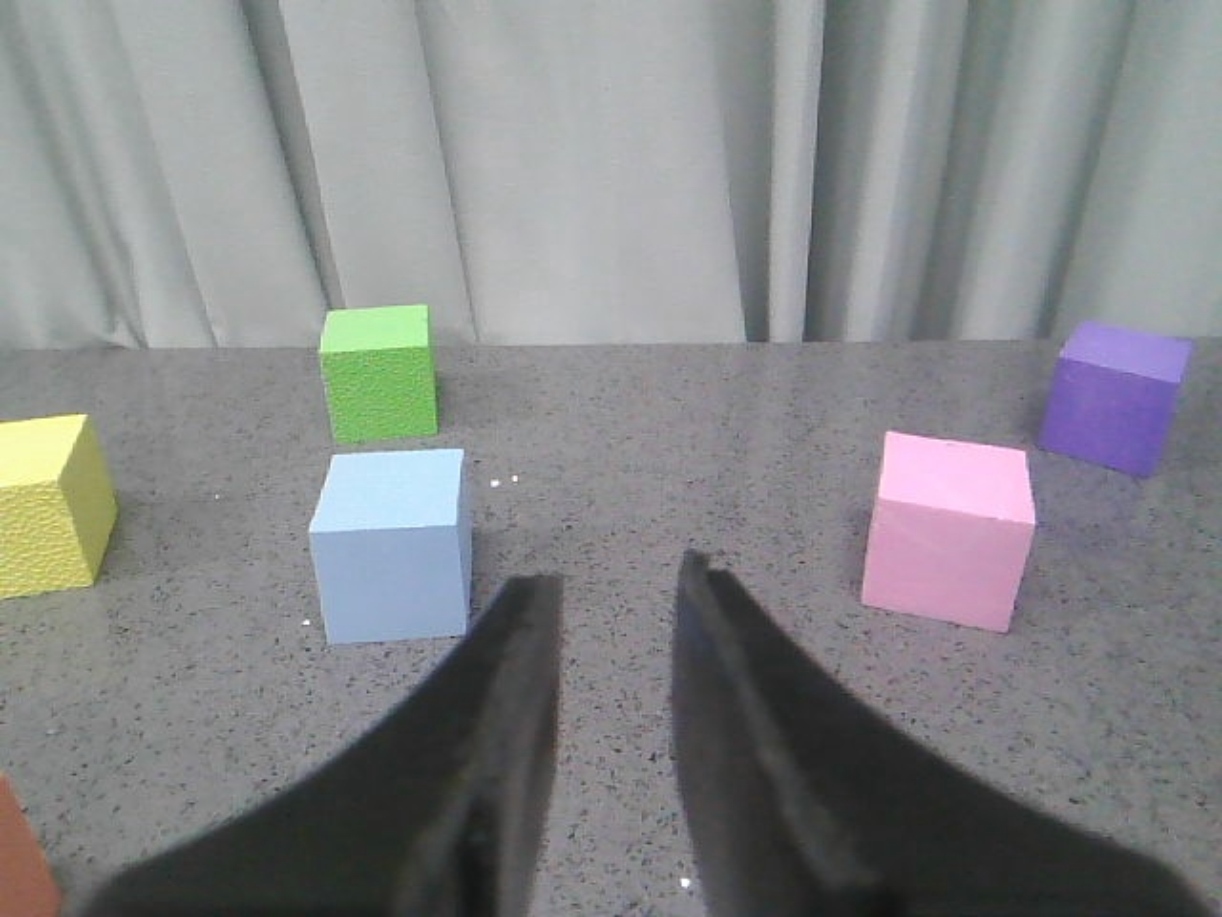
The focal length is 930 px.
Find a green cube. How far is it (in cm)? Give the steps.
Location: (375, 354)
Opposite edges: (371, 308), (384, 438)
Size in pixels = √((384 − 371)² + (438 − 308)²) = 131 px
Actual size ≈ 7.9 cm
Depth = focal length × actual size / size in pixels = 930 × 7.9 / 131 = 56.1 cm
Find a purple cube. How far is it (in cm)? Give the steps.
Location: (1117, 377)
Opposite edges: (1096, 462), (1131, 331)
Size in pixels = √((1131 − 1096)² + (462 − 331)²) = 136 px
Actual size ≈ 7.9 cm
Depth = focal length × actual size / size in pixels = 930 × 7.9 / 136 = 54.0 cm
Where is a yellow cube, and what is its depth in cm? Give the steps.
Location: (58, 495)
Opposite edges: (58, 417), (58, 589)
Size in pixels = 589 − 417 = 172 px
Actual size ≈ 8.3 cm
Depth = focal length × actual size / size in pixels = 930 × 8.3 / 172 = 44.9 cm
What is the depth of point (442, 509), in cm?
39.4
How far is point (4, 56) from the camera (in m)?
0.594
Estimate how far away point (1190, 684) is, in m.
0.386
